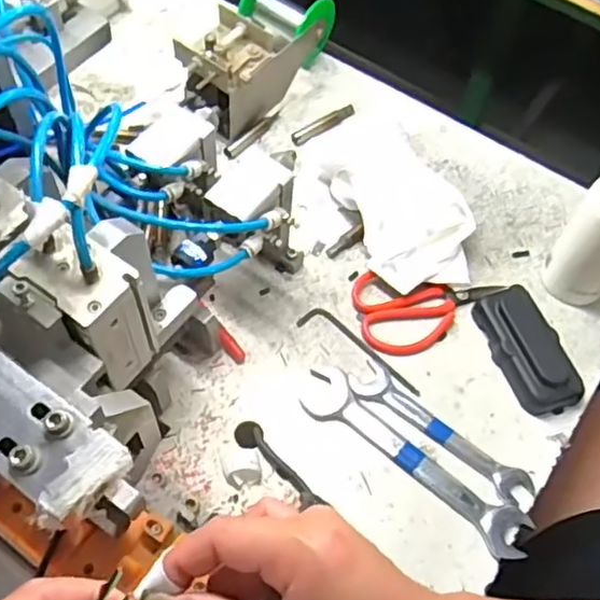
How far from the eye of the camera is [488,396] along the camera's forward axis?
21.39 inches

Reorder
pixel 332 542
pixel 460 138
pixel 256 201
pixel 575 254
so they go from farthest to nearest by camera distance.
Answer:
pixel 460 138
pixel 575 254
pixel 256 201
pixel 332 542

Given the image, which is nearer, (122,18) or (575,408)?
(575,408)

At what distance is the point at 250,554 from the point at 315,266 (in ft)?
1.158

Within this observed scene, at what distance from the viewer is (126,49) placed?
72.3 cm

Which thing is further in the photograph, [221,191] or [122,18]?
[122,18]

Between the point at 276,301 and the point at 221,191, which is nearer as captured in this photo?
the point at 221,191

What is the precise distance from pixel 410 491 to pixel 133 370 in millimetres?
224

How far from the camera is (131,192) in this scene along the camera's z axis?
1.641 feet

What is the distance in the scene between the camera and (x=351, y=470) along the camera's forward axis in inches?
19.97

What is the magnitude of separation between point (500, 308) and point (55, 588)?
407 millimetres

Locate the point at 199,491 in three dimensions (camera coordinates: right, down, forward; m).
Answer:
(-0.073, 0.139, 0.490)

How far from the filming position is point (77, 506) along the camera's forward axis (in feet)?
0.914

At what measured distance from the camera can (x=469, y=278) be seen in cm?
58.4

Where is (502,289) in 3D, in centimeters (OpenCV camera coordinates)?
(17.2, -0.9, 58.6)

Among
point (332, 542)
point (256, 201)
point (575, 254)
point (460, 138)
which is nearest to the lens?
point (332, 542)

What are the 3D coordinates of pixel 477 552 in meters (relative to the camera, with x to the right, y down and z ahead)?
(0.125, 0.178, 0.482)

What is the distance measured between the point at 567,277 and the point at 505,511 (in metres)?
0.200

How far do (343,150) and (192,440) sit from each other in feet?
0.994

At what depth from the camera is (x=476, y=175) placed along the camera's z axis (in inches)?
25.92

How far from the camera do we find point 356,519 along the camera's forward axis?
493mm

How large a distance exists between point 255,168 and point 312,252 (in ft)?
0.376

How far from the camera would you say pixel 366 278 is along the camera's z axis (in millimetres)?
580
